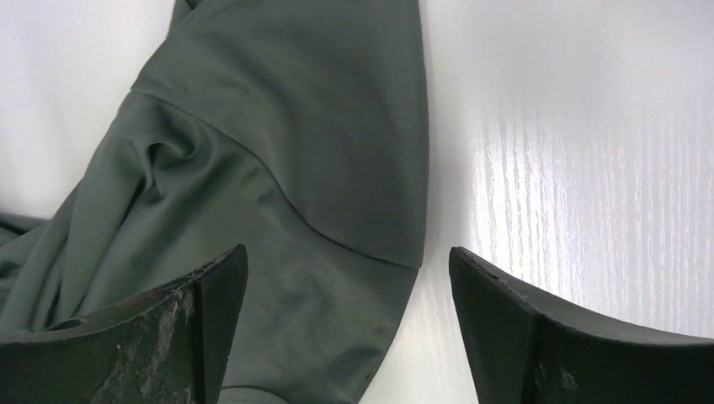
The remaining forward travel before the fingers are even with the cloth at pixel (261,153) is 6.6 cm.
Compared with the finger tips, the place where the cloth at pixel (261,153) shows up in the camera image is higher.
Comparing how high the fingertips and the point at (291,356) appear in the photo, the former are higher.
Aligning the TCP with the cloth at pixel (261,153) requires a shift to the left.
